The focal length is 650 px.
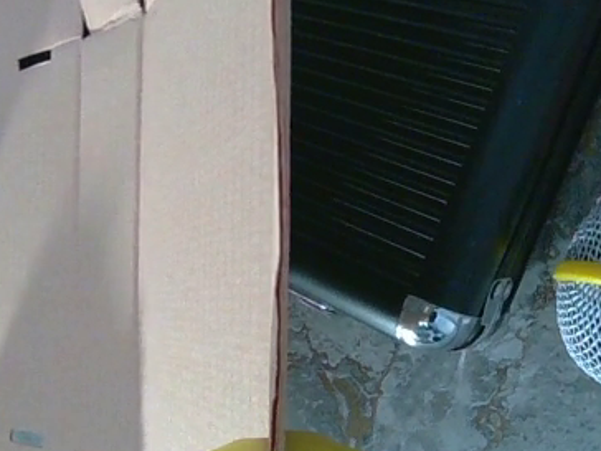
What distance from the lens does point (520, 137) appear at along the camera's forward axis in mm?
162

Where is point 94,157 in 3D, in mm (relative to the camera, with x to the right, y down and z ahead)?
(-72, -24, 221)

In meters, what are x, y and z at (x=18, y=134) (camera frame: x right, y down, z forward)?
(-0.111, -0.036, 0.247)

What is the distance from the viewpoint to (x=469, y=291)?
0.546 feet

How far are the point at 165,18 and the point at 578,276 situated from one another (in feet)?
0.445

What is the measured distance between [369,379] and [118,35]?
152 mm

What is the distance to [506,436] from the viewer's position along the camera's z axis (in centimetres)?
21.6

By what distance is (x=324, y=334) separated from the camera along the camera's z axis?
0.252 meters

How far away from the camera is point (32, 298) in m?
0.235

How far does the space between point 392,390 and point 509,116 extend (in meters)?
0.116

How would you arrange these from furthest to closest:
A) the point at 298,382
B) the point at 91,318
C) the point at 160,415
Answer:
the point at 298,382, the point at 91,318, the point at 160,415

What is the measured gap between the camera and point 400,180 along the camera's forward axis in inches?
6.82

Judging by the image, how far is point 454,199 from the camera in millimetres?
166

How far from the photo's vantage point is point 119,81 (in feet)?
0.708

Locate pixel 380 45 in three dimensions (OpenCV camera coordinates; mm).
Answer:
(22, -50, 179)

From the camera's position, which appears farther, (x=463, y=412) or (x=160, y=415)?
(x=463, y=412)

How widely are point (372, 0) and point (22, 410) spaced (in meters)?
0.187

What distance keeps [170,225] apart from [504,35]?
4.04 inches

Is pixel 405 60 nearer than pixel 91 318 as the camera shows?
Yes

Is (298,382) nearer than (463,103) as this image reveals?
No

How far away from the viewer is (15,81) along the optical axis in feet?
0.825

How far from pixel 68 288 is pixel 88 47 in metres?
0.087

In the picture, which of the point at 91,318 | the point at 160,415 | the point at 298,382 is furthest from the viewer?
the point at 298,382
